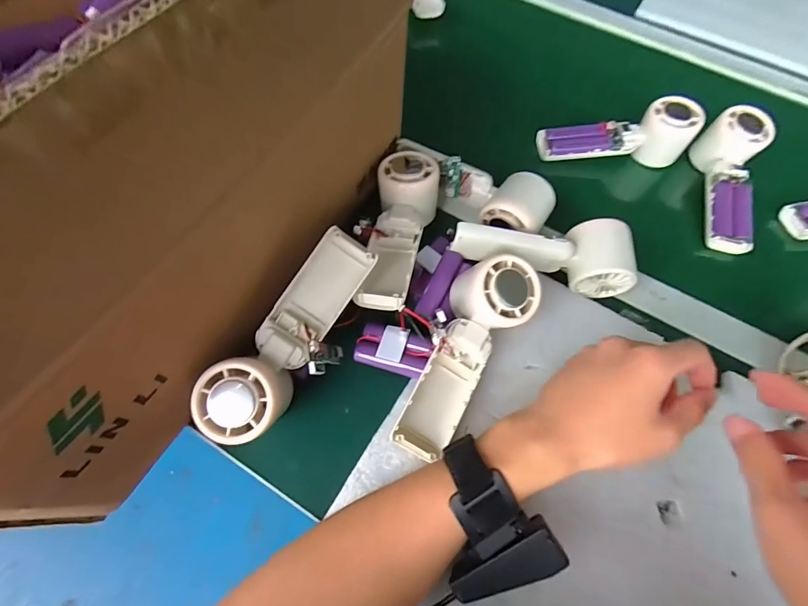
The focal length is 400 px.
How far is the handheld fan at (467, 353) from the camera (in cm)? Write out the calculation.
Edge pixels: (520, 257), (397, 444)
Physical size ≈ 17.3 cm
Size in the image = √((520 - 397)² + (444 - 257)²) = 224 px
Depth = focal length × physical size / size in the image = 400 × 17.3 / 224 = 30.9 cm
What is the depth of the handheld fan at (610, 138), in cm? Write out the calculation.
Edge pixels: (540, 158), (705, 114)
Physical size ≈ 19.1 cm
Size in the image = √((705 - 540)² + (158 - 114)²) = 171 px
Depth = focal length × physical size / size in the image = 400 × 19.1 / 171 = 44.7 cm
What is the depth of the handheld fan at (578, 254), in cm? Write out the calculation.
Edge pixels: (451, 249), (633, 244)
Physical size ≈ 16.5 cm
Size in the image = √((633 - 451)² + (249 - 244)²) = 182 px
Depth = focal length × physical size / size in the image = 400 × 16.5 / 182 = 36.3 cm
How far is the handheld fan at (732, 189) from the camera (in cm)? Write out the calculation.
Edge pixels: (741, 104), (712, 250)
Physical size ≈ 16.4 cm
Size in the image = √((741 - 712)² + (250 - 104)²) = 149 px
Depth = focal length × physical size / size in the image = 400 × 16.4 / 149 = 44.0 cm
